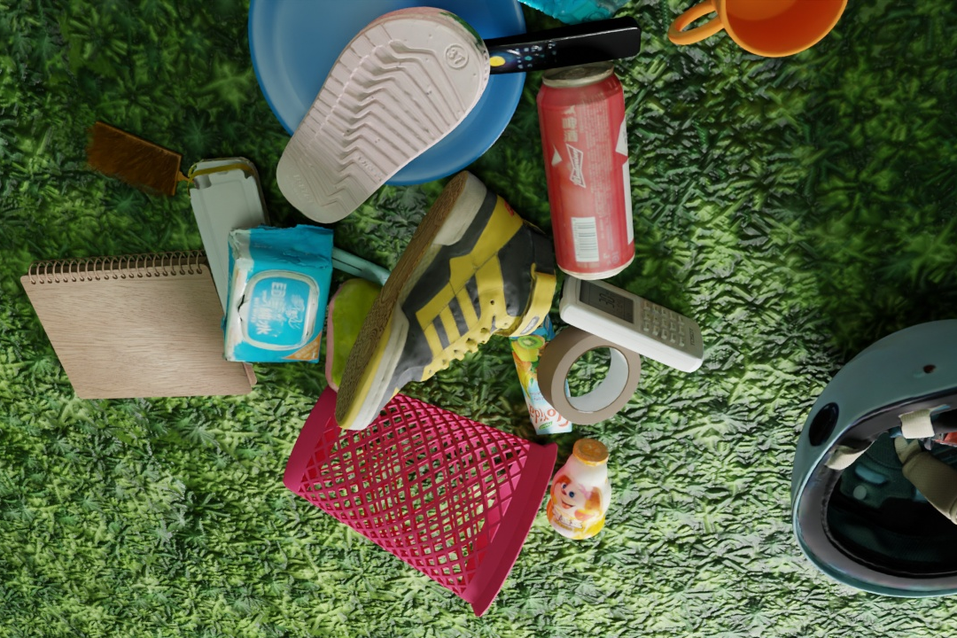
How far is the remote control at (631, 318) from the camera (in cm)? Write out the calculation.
Opposite edges: (562, 292), (703, 352)
Physical size across the view ≈ 13.7 cm
Apparent size = √((703 − 562)² + (352 − 292)²) = 153 px
Focal length ≈ 810 px
Distance = focal length × physical size ÷ apparent size = 810 × 13.7 ÷ 153 = 72.5 cm
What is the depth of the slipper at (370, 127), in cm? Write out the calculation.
Opposite edges: (287, 201), (464, 24)
Physical size across the view ≈ 19.5 cm
Apparent size = √((464 − 287)² + (201 − 24)²) = 250 px
Distance = focal length × physical size ÷ apparent size = 810 × 19.5 ÷ 250 = 63.2 cm
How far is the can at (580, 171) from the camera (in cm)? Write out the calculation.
Opposite edges: (576, 65), (602, 278)
Physical size across the view ≈ 17.4 cm
Apparent size = √((602 − 576)² + (278 − 65)²) = 215 px
Distance = focal length × physical size ÷ apparent size = 810 × 17.4 ÷ 215 = 65.6 cm
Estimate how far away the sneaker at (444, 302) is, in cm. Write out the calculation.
Opposite edges: (487, 187), (342, 429)
Physical size across the view ≈ 24.2 cm
Apparent size = √((487 − 342)² + (429 − 187)²) = 282 px
Distance = focal length × physical size ÷ apparent size = 810 × 24.2 ÷ 282 = 69.5 cm
